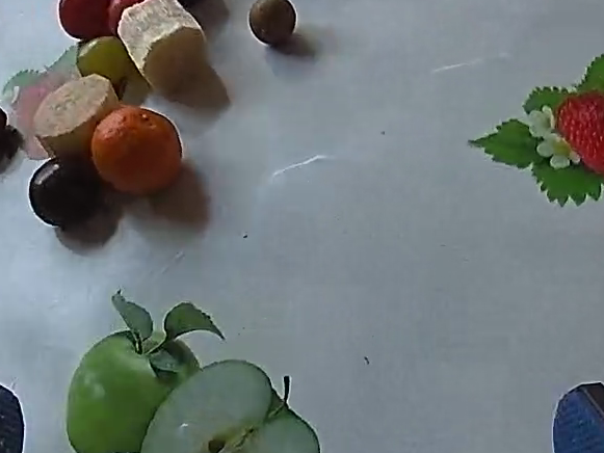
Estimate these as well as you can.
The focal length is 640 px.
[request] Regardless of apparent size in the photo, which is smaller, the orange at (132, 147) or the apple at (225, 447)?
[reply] the orange
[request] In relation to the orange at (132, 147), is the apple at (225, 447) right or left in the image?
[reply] right
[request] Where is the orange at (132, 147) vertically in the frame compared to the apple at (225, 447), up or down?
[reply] up
